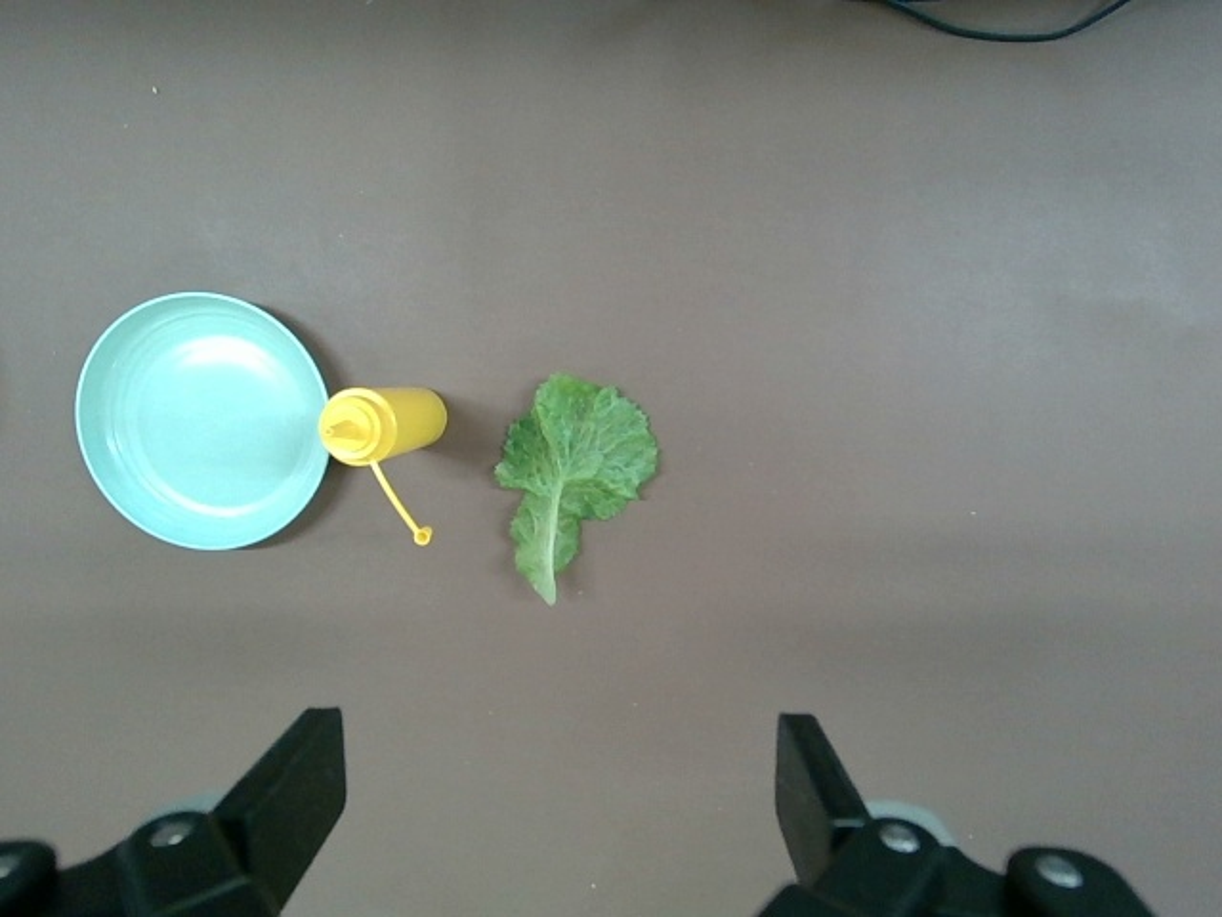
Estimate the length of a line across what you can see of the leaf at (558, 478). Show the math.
True size: about 14.2 cm
Edges: (511, 538), (623, 398)
Size in the image = sqrt((623 - 511)^2 + (538 - 398)^2) = 179 px
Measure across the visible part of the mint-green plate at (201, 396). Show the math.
True size: about 19.8 cm
Edges: (201, 293), (201, 549)
Size in the image = 549 - 293 = 256 px
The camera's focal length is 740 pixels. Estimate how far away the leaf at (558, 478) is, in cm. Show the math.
Depth = focal length * true size / size in the image = 740 * 14.2 / 179 = 58.7 cm
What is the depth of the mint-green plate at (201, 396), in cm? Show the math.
Depth = focal length * true size / size in the image = 740 * 19.8 / 256 = 57.2 cm
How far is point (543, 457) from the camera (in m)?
0.574
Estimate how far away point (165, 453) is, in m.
0.584
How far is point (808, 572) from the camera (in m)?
0.596
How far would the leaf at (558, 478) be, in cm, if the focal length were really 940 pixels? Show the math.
Depth = focal length * true size / size in the image = 940 * 14.2 / 179 = 74.6 cm
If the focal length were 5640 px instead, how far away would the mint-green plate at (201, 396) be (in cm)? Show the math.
Depth = focal length * true size / size in the image = 5640 * 19.8 / 256 = 436.2 cm
